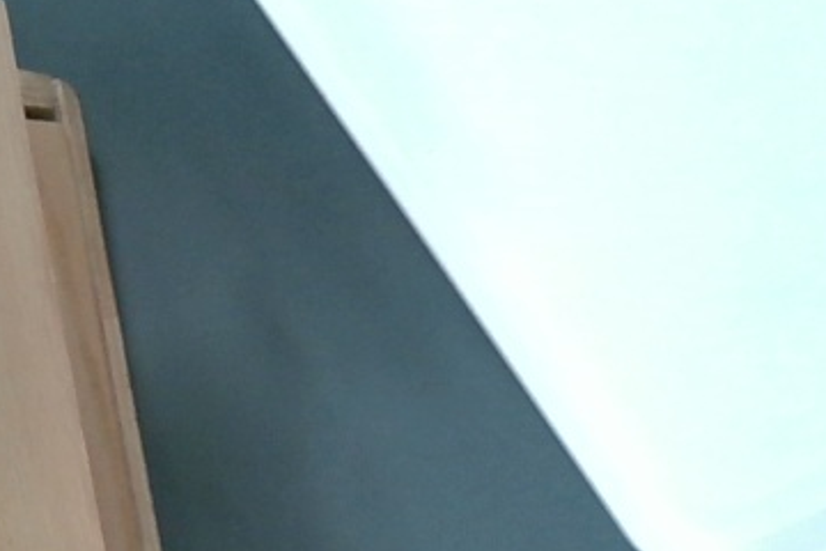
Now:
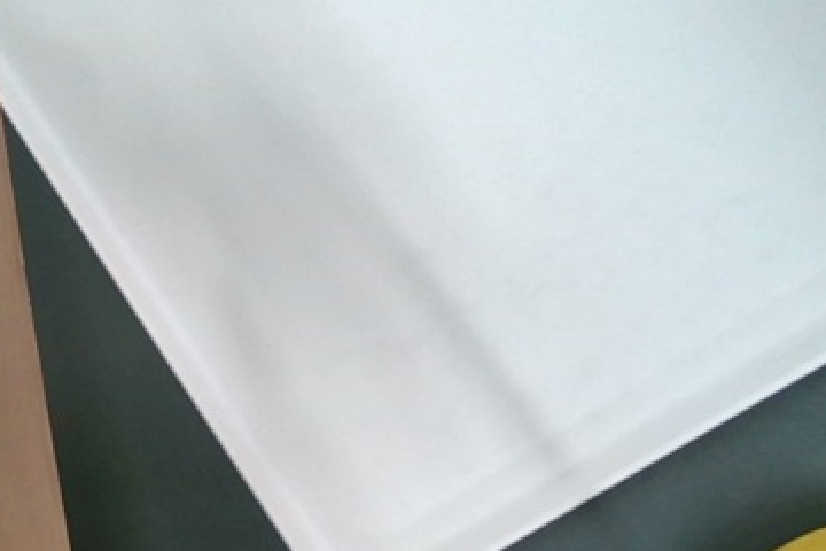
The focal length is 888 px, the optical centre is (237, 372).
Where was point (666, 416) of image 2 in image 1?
out of view
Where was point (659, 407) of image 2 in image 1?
out of view
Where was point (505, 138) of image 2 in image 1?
out of view
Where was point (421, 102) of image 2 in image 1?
[818, 3]
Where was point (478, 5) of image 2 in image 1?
out of view
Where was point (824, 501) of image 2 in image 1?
out of view
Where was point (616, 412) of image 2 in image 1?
out of view
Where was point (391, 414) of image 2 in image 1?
[745, 373]
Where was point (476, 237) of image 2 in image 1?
out of view
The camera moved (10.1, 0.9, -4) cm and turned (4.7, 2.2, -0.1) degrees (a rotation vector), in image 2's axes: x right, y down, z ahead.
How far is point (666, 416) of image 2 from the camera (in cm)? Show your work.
Same point in image 1: out of view, so can't triangulate
Depth: about 30.7 cm
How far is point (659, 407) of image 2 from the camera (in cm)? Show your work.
Same point in image 1: out of view, so can't triangulate
Depth: about 30.7 cm
